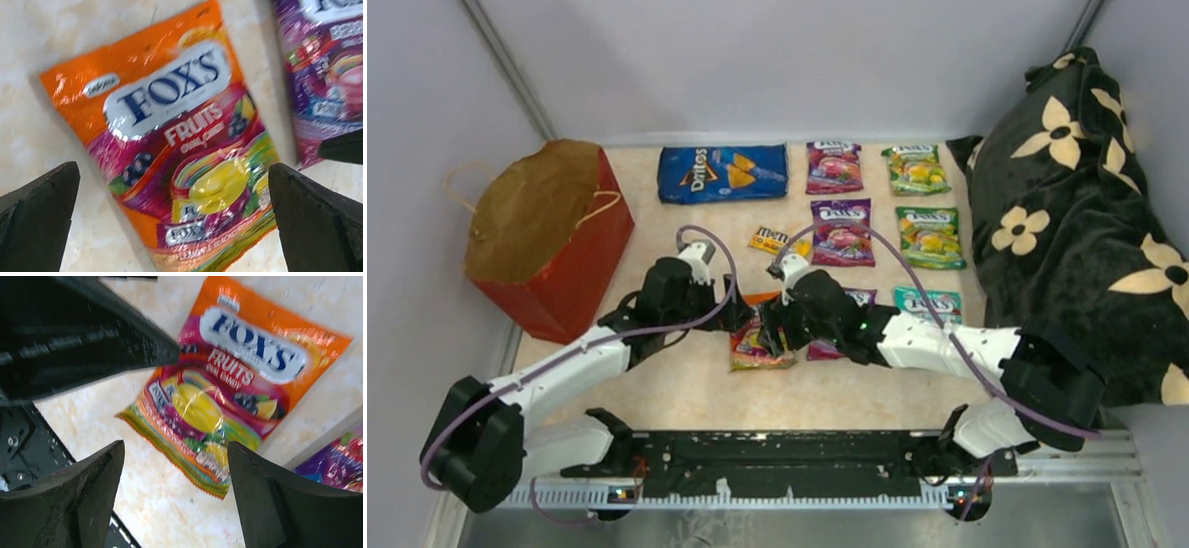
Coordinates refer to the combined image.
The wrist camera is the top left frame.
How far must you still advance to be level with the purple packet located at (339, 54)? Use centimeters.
~13.6 cm
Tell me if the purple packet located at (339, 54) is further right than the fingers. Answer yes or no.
Yes
